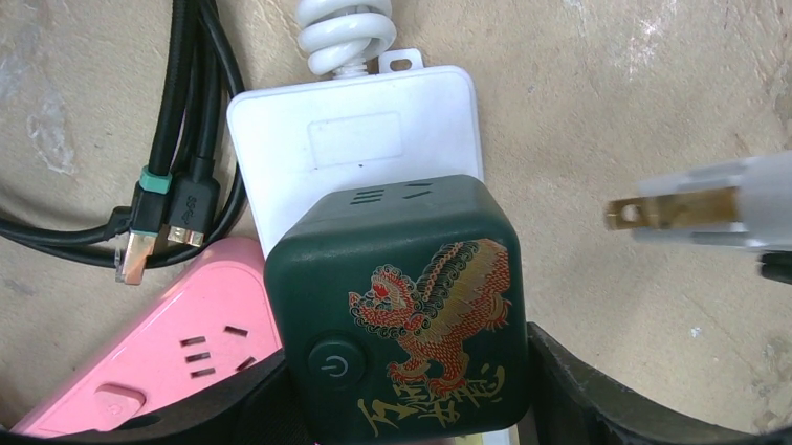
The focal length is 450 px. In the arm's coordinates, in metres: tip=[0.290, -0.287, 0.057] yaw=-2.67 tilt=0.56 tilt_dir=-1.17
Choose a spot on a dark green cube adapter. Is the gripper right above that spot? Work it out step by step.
Dark green cube adapter: pixel (393, 267)
Going straight down, the gripper lands at: (427, 329)
Gap right in the picture ≈ -0.007 m
Gap up in the picture ≈ 0.035 m
Picture right, in the arm's axes = (cos(yaw), sin(yaw)) = (cos(-2.67), sin(-2.67)) = (-0.891, -0.454)
Picture up, in the arm's axes = (-sin(yaw), cos(yaw)) = (0.454, -0.891)
Move = gap right × picture right + gap up × picture up = -0.007 × (-0.891, -0.454) + 0.035 × (0.454, -0.891) = (0.022, -0.028) m
Target = tip + move = (0.290, -0.287) + (0.022, -0.028) = (0.312, -0.315) m
Distance to move = √(0.022² + (-0.028)²) = 0.036 m
Lined up (within 0.02 m)? 0.036 ≥ 0.02, so no
